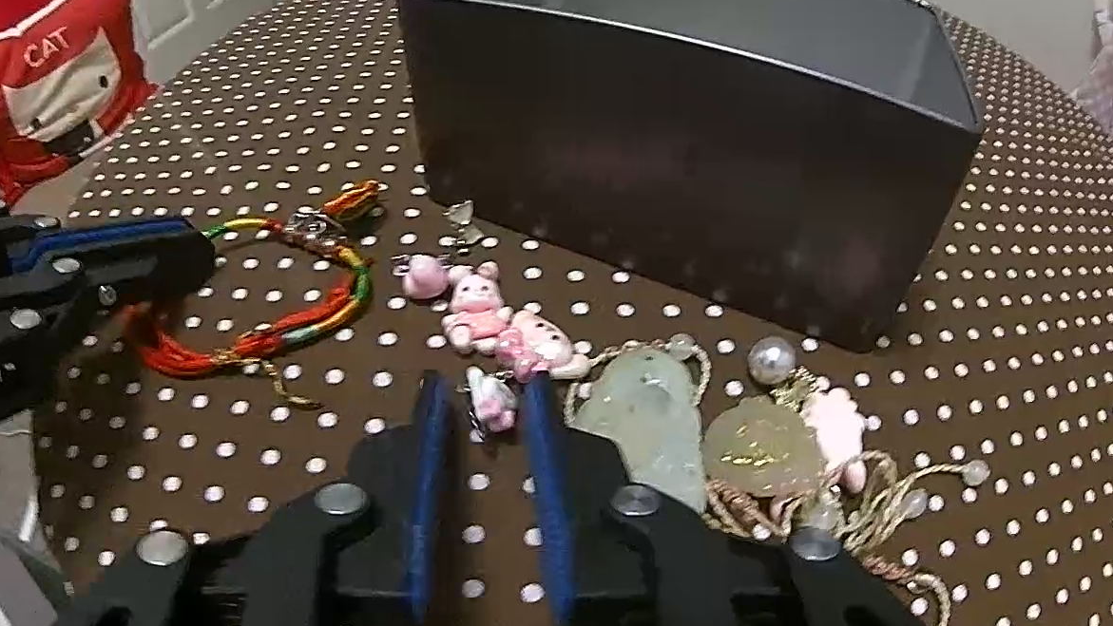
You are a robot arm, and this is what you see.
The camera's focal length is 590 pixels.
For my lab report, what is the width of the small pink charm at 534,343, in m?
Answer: Just about 0.017 m.
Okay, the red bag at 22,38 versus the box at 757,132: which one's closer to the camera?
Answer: Closer: the box
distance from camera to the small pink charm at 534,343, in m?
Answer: Roughly 0.128 m.
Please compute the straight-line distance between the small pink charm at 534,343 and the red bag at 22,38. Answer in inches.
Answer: About 37.3 in apart.
